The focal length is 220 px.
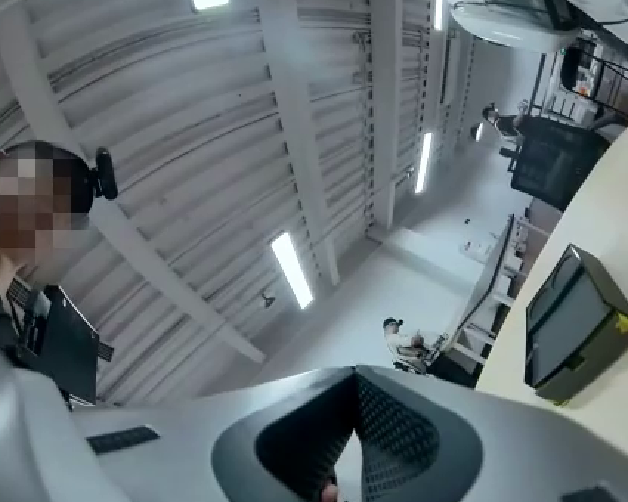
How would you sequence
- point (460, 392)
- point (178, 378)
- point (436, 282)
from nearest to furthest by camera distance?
point (460, 392) < point (178, 378) < point (436, 282)

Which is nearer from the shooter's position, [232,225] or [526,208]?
[232,225]

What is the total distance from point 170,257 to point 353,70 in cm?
276.3

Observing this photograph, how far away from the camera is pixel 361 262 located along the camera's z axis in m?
3.781

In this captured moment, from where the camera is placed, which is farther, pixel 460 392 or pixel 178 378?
pixel 178 378

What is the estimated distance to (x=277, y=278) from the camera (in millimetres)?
2930

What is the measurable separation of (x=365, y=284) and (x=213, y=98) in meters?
3.099

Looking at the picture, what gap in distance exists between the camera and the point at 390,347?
258.9cm

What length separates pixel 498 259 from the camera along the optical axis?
151.3cm

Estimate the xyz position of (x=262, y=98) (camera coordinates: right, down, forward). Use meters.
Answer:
(-0.496, -1.331, 1.748)

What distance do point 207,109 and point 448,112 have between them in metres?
4.637

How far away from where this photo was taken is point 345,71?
2.106m

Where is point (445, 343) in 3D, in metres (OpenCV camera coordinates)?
(1.458, 1.072, 2.135)

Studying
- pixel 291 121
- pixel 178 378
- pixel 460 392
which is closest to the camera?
pixel 460 392

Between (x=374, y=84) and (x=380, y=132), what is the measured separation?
2.152ft

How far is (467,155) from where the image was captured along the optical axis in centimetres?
412.7

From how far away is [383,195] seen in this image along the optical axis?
3.569 m

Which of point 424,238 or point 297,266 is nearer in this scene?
point 297,266

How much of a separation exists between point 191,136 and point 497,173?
5.480 metres

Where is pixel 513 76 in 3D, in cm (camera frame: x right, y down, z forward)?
(352.8, -333.6, 242.7)

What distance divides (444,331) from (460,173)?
11.918 ft

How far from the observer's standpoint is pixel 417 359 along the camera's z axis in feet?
7.490

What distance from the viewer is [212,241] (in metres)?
2.066
